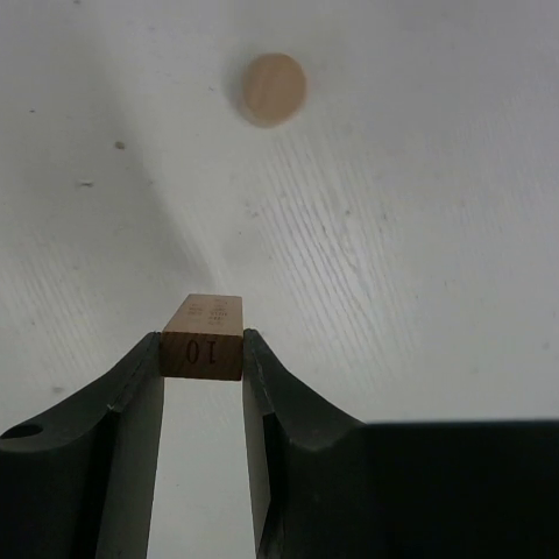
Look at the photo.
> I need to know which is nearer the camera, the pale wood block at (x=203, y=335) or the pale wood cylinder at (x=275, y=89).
The pale wood block.
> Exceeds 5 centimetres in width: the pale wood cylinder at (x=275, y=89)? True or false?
False.
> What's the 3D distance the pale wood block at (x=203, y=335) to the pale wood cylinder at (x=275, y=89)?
13.1 centimetres.
